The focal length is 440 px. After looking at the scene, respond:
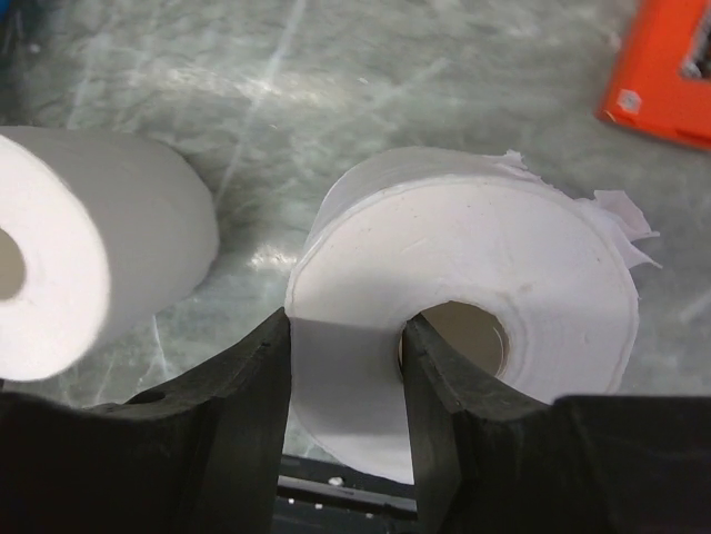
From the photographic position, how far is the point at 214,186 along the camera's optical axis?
0.27 meters

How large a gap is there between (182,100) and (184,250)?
0.09m

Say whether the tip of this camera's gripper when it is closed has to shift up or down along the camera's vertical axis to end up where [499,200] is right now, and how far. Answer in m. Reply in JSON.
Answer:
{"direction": "up", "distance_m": 0.036}

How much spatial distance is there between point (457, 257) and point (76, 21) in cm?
27.7

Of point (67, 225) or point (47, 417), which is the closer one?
point (47, 417)

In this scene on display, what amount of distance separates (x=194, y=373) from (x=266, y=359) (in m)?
0.01

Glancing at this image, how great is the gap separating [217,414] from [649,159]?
9.92 inches

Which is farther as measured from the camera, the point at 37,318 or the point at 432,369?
the point at 37,318

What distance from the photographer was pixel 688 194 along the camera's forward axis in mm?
232

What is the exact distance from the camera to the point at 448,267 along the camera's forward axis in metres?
0.12

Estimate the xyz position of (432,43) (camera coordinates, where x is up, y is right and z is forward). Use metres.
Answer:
(0.118, 0.036, 0.232)

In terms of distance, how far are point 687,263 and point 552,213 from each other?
7.05 inches

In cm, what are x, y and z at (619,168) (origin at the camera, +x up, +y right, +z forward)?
(5.2, 13.8, 23.4)

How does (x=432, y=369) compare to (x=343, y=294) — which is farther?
(x=343, y=294)

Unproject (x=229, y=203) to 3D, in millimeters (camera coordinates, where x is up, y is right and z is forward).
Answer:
(38, -84, 270)

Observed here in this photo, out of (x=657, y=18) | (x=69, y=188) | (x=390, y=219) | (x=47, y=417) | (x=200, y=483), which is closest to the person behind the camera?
(x=47, y=417)

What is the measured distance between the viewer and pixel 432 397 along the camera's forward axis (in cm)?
7.6

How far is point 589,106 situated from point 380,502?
0.29 meters

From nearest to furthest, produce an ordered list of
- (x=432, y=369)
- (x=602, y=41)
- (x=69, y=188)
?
(x=432, y=369)
(x=69, y=188)
(x=602, y=41)

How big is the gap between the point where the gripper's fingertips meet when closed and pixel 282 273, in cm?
13.6

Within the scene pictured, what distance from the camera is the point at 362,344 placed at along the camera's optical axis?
134 millimetres

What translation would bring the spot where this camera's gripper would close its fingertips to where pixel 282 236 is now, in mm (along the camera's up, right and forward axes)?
(36, -45, 121)

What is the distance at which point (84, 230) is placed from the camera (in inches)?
6.87

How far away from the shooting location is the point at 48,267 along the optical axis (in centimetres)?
18.2

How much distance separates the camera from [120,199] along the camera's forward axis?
0.634 feet

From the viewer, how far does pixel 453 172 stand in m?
0.12

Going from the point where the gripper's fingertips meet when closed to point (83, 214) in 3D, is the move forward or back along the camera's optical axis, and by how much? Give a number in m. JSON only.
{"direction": "forward", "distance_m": 0.024}
